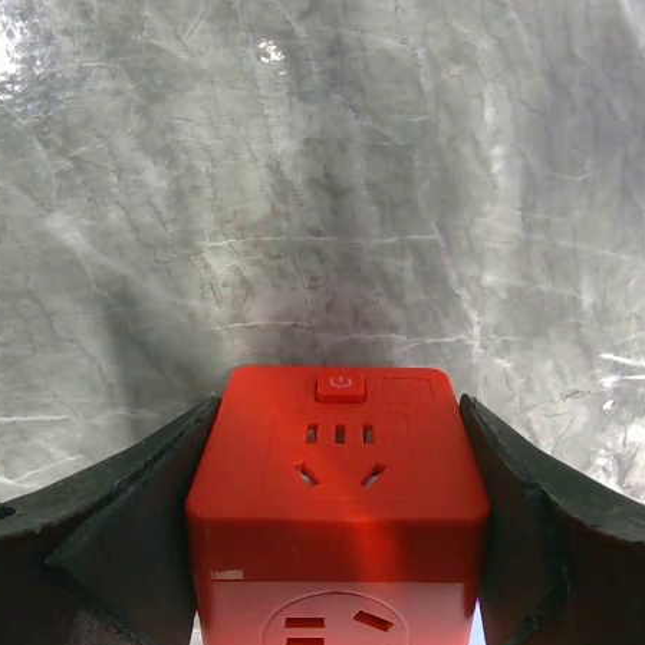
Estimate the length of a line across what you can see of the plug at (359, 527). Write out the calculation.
Actual span ≈ 5.5 cm
Opposite edges: (190, 527), (484, 527)
Span in pixels = 484 - 190 = 294 px
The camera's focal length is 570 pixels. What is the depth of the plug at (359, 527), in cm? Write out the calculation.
Distance from the camera = focal length × actual span / span in pixels = 570 × 5.5 / 294 = 10.7 cm
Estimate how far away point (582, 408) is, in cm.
20.5
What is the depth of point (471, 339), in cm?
17.8
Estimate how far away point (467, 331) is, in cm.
17.7
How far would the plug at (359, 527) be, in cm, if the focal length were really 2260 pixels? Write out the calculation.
Distance from the camera = focal length × actual span / span in pixels = 2260 × 5.5 / 294 = 42.3 cm
